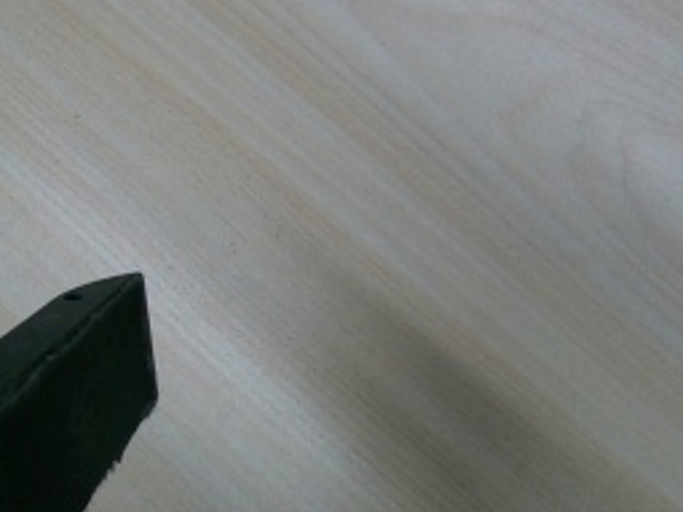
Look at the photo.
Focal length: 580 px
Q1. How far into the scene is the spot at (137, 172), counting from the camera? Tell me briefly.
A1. Its depth is about 0.173 meters.

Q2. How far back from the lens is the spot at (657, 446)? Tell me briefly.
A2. The spot at (657, 446) sits about 0.146 meters away.

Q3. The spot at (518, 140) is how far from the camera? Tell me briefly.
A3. 0.159 meters.

